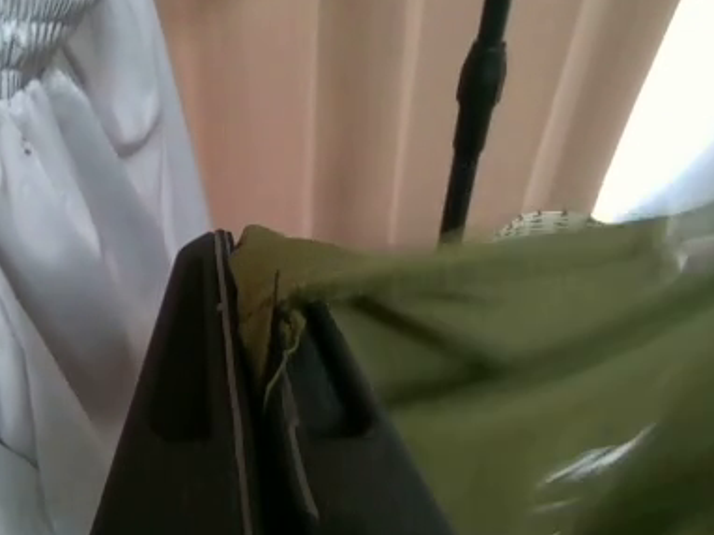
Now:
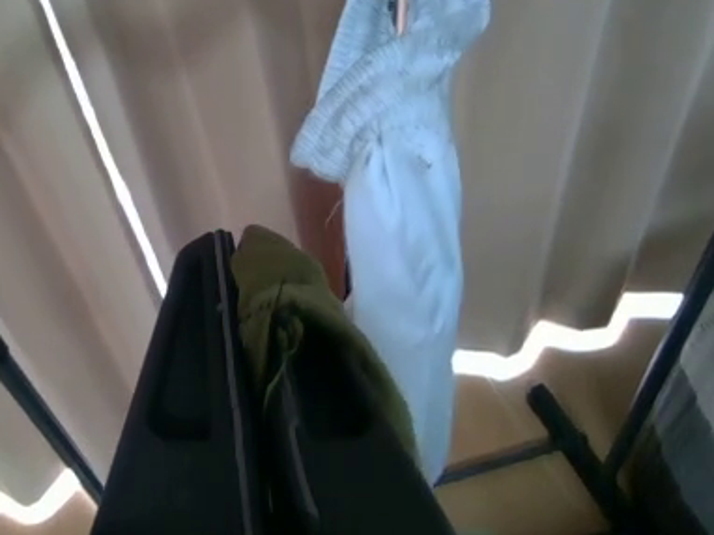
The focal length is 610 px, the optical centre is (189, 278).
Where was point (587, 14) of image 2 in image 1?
[287, 44]
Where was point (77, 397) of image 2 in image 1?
out of view
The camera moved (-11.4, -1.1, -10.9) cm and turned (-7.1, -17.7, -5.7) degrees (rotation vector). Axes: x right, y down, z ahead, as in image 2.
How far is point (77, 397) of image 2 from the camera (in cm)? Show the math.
In image 1: out of view, so can't triangulate
Depth ≈ 94.4 cm
